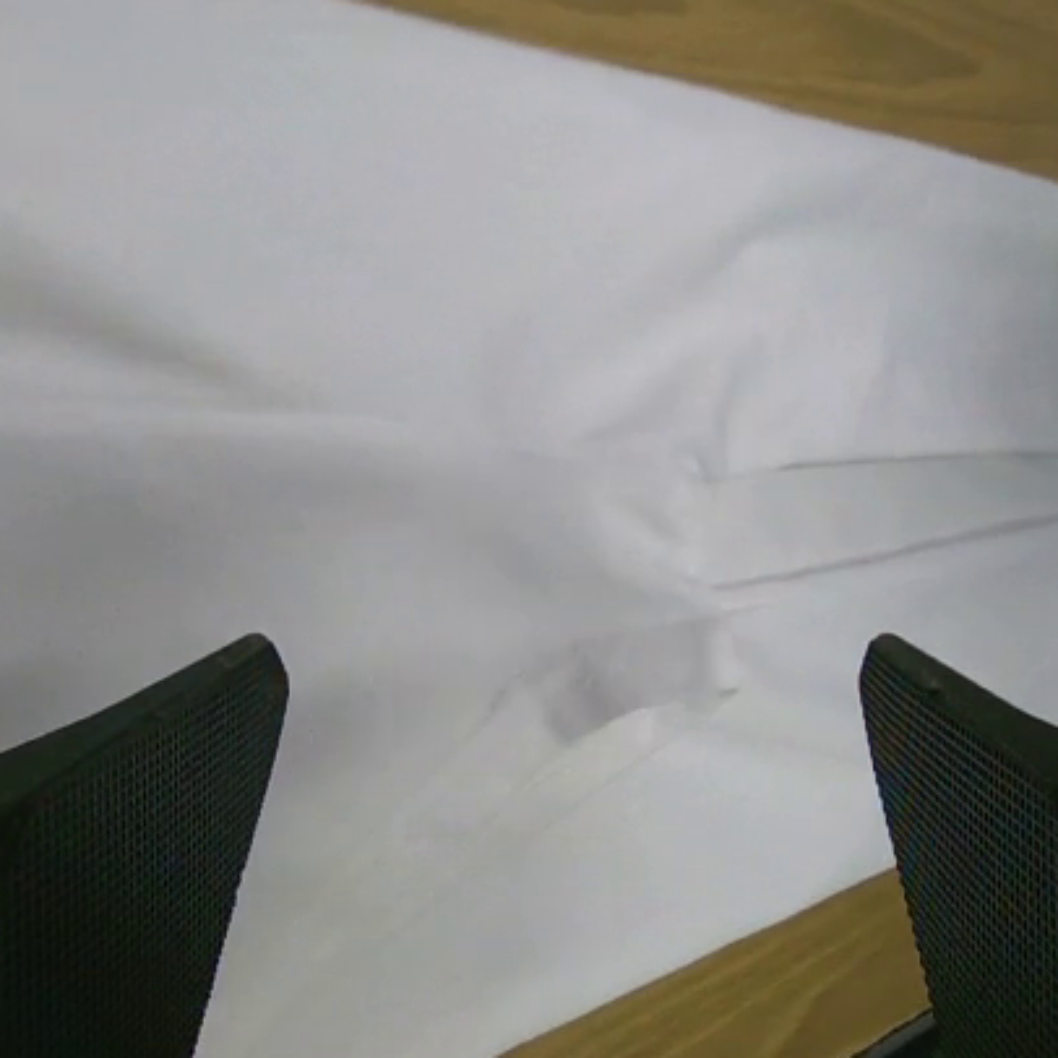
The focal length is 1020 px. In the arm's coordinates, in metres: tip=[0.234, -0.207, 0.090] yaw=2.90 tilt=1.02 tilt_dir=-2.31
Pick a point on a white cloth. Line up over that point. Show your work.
White cloth: pixel (564, 392)
Going straight down, the gripper lands at: (346, 614)
Gap right in the picture ≈ 0.053 m
Gap up in the picture ≈ 0.048 m
Picture right, in the arm's axes = (cos(yaw), sin(yaw)) = (cos(2.90), sin(2.90)) = (-0.971, 0.239)
Picture up, in the arm's axes = (-sin(yaw), cos(yaw)) = (-0.239, -0.971)
Move = gap right * picture right + gap up * picture up = 0.053 * (-0.971, 0.239) + 0.048 * (-0.239, -0.971) = (-0.063, -0.034) m
New position = tip + move = (0.234, -0.207) + (-0.063, -0.034) = (0.171, -0.241) m
Length of the move = sqrt((-0.063)^2 + (-0.034)^2) = 0.072 m
Lined up already (within 0.02 m)? 0.072 >= 0.02, so no
